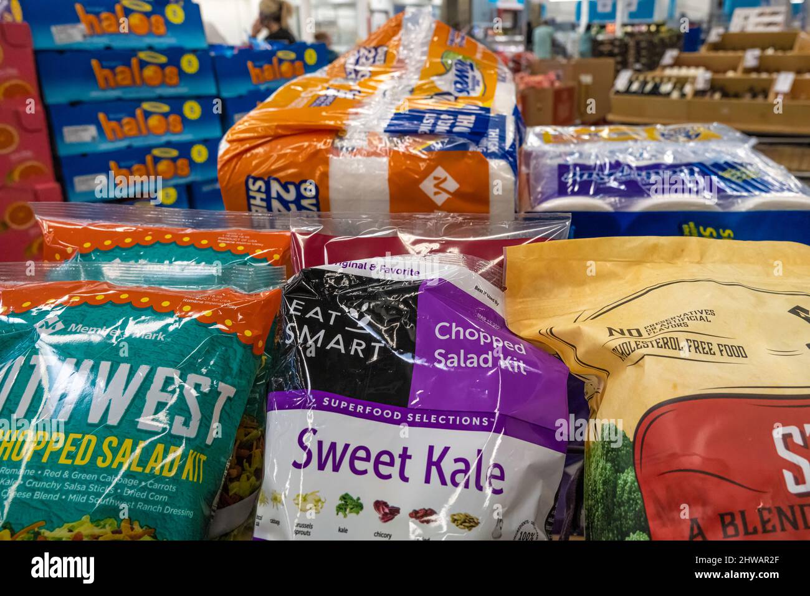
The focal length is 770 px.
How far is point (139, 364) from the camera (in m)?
0.488
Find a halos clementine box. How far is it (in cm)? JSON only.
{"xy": [124, 74], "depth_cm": 160.4}
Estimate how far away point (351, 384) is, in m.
0.479
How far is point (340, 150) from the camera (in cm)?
69.1
